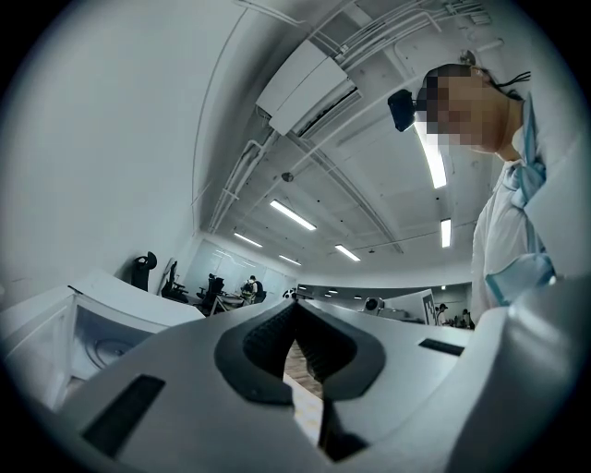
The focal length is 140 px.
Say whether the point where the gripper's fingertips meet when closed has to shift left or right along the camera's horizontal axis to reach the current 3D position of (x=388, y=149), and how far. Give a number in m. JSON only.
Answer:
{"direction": "right", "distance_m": 1.491}

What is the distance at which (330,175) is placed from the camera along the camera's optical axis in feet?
8.083

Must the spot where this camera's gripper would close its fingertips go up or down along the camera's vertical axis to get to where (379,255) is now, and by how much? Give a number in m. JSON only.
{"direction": "down", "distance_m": 0.755}

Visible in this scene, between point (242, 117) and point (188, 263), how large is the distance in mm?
5144

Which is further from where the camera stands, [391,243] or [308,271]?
[308,271]

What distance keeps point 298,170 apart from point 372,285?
4.617 meters

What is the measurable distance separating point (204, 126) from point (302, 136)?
3.488 ft

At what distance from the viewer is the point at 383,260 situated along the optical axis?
4.705 meters

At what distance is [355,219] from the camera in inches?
142.36

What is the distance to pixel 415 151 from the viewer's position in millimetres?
1680

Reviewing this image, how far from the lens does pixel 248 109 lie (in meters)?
1.523

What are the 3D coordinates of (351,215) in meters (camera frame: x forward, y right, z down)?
(3.549, 1.449, -0.496)

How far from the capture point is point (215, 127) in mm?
1141

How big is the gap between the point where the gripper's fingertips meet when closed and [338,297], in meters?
5.919

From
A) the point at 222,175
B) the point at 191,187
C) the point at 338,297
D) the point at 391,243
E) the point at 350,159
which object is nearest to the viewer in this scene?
the point at 191,187

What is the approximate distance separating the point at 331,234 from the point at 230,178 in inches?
134.43

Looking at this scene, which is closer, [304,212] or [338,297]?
[304,212]

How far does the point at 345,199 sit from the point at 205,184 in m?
2.961

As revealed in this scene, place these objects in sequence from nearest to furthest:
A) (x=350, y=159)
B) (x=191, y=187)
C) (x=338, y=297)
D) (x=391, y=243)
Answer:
1. (x=191, y=187)
2. (x=350, y=159)
3. (x=391, y=243)
4. (x=338, y=297)

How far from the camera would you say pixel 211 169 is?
2.006 metres

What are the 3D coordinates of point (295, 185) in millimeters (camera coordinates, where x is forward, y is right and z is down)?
(3126, -42, -1140)

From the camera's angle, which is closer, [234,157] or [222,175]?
[234,157]

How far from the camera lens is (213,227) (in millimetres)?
4600

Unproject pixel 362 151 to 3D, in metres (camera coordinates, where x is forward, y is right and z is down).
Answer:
(2.019, 1.104, -1.405)

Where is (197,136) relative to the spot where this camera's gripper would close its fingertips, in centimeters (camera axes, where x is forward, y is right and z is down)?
(81.4, -89.0, -92.3)

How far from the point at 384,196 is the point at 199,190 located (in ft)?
11.955

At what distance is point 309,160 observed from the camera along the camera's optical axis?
2467 millimetres
